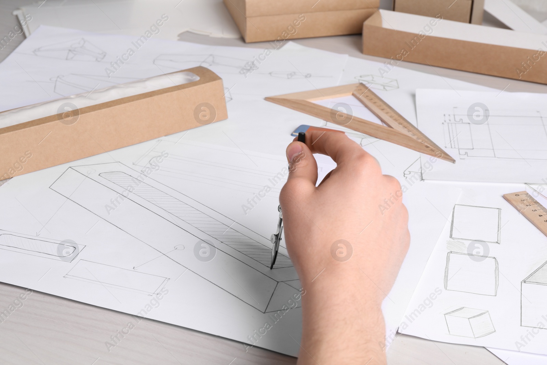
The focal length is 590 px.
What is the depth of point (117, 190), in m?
0.531
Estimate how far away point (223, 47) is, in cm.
75.5
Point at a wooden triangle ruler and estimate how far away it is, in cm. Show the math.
Location: (360, 124)
Edges: (265, 98), (455, 160)
Size in the image = √((455 − 265)² + (160 − 98)²) = 200 px
Real size ≈ 21.0 cm
Depth = focal length × real size / size in the image = 590 × 21.0 / 200 = 62.0 cm
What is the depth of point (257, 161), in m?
0.558
